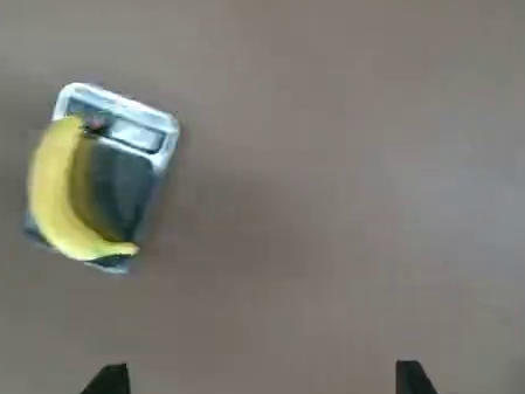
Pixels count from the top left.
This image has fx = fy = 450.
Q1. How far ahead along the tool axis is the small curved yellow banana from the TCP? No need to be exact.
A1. 0.35 meters.

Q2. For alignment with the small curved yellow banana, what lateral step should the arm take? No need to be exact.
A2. Left: 0.25 meters.

